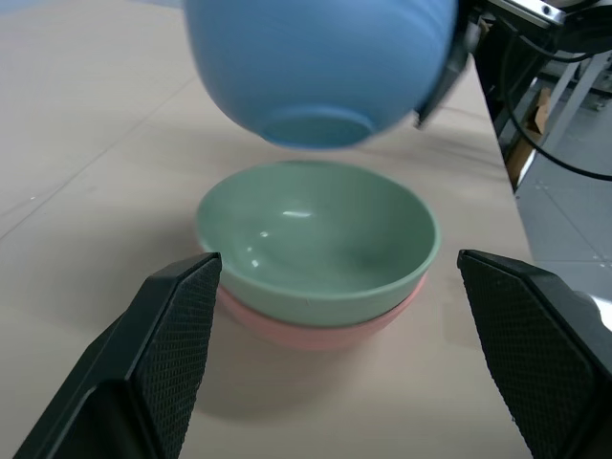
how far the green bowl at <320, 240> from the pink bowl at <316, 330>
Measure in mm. Roughly 98 mm.
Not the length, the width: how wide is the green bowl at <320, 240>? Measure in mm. Roughly 129 mm.
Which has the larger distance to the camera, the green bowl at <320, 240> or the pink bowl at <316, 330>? The green bowl, it's more distant.
